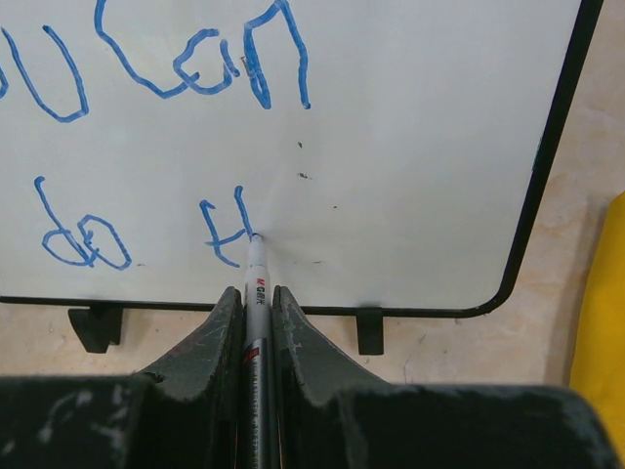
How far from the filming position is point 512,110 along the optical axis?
0.150 m

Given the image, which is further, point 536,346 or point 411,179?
point 536,346

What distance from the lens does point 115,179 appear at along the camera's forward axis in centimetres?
17.9

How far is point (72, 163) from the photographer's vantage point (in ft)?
0.576

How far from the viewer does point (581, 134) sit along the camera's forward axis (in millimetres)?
273

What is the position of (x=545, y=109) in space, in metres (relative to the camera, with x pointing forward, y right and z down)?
(0.149, 0.078, -0.042)

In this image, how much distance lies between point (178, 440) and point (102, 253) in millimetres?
197

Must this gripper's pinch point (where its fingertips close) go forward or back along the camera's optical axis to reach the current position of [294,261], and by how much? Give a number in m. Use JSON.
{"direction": "forward", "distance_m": 0.052}

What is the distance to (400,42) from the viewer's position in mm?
139

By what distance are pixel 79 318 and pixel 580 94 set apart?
0.331m

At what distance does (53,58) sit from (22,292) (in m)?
0.149

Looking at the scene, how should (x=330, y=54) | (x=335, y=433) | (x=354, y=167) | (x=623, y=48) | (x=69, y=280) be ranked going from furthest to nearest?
(x=623, y=48) > (x=69, y=280) > (x=354, y=167) > (x=330, y=54) > (x=335, y=433)

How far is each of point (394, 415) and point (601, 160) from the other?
0.958 ft

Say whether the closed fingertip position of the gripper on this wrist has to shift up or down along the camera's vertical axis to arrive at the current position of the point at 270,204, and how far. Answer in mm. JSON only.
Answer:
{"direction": "up", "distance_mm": 34}

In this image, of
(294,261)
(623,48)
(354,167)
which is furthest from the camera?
(623,48)

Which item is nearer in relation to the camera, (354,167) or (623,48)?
(354,167)

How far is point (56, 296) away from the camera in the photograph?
23.0 cm

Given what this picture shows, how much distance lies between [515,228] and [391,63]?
8.6cm

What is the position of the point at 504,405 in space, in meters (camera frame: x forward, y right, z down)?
(0.034, 0.015, 0.013)

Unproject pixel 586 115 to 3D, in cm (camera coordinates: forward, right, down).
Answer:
(27.6, 16.9, -7.3)

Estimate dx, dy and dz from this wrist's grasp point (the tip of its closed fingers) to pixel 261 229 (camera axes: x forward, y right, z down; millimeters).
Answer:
(42, -5, -24)

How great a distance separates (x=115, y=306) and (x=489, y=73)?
213 millimetres

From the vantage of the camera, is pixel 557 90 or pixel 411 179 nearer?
pixel 557 90

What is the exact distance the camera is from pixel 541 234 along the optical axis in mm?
255

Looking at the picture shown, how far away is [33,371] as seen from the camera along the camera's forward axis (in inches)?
9.66

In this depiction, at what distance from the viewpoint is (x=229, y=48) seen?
5.62 inches

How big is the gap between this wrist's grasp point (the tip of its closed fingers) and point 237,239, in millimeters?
53
